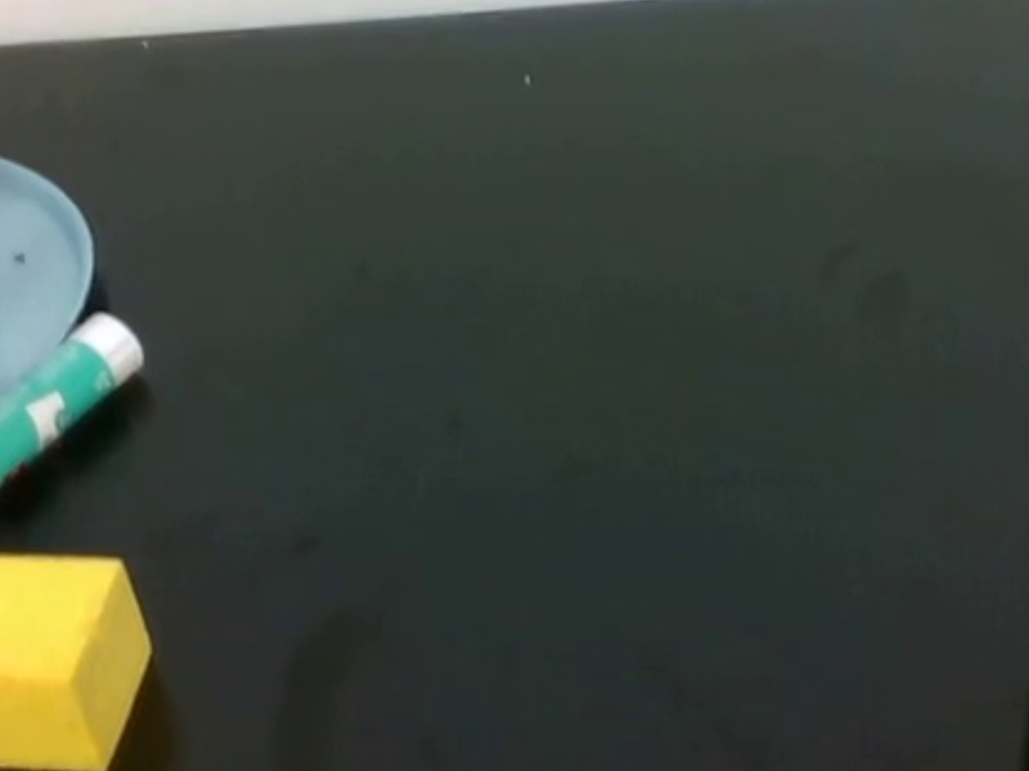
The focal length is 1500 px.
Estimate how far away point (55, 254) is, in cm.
41.4
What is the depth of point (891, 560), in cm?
33.1
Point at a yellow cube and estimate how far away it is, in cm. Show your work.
Pixel: (36, 660)
Opposite edges: (29, 766), (42, 558)
Apparent span = sqrt((42 - 29)^2 + (766 - 558)^2) = 208 px
True span: about 4.1 cm
Distance from the camera = focal length * true span / apparent span = 1500 * 4.1 / 208 = 29.6 cm
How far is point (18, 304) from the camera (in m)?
0.400
